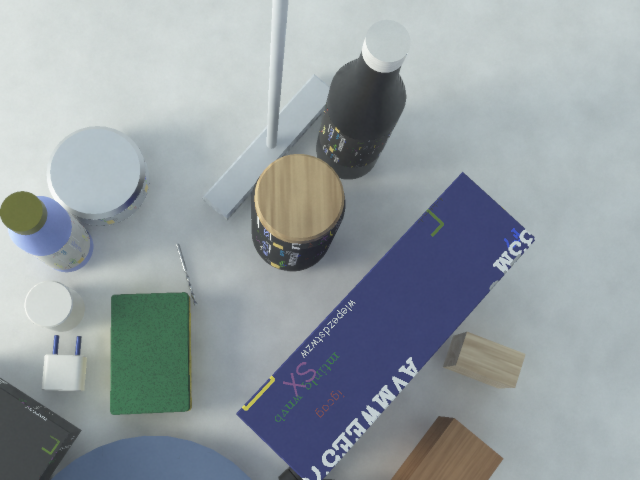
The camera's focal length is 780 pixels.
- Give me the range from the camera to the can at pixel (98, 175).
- It's roughly 0.676 m from the lens.
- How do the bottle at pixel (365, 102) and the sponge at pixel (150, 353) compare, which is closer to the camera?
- The bottle is in front.
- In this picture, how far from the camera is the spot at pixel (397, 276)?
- Looks like 0.428 m.
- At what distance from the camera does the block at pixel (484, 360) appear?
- It's 0.659 m away.
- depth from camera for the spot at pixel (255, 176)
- Roughly 0.711 m.
